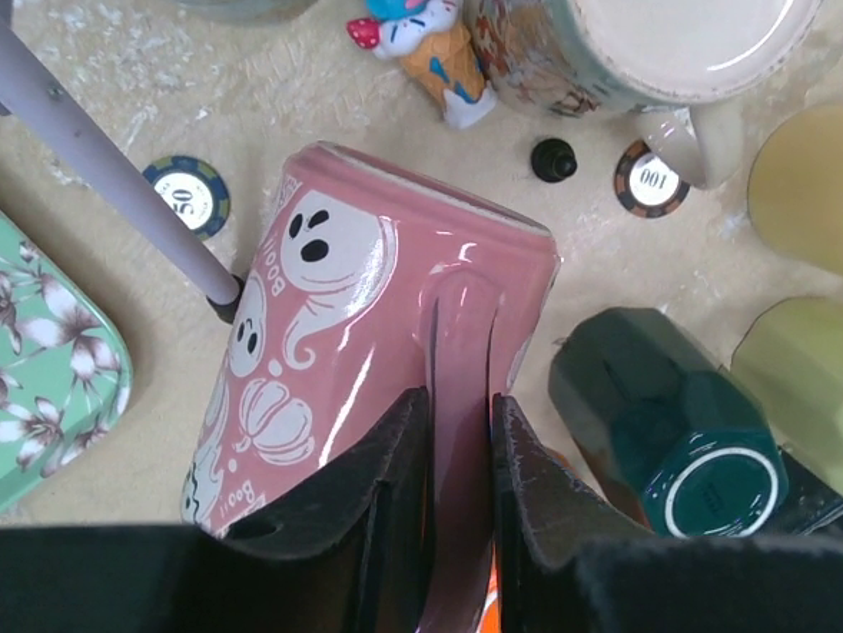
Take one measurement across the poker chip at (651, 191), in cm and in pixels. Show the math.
True size ≈ 3.9 cm
Edges: (619, 161), (673, 211)
Apparent size = √((673 − 619)² + (211 − 161)²) = 74 px
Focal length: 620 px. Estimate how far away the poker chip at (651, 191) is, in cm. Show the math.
Distance = focal length × true size ÷ apparent size = 620 × 3.9 ÷ 74 = 32.7 cm
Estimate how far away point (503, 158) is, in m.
0.295
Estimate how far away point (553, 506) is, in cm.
7.9
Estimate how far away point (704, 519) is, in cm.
23.8
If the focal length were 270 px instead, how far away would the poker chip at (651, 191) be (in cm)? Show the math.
Distance = focal length × true size ÷ apparent size = 270 × 3.9 ÷ 74 = 14.2 cm
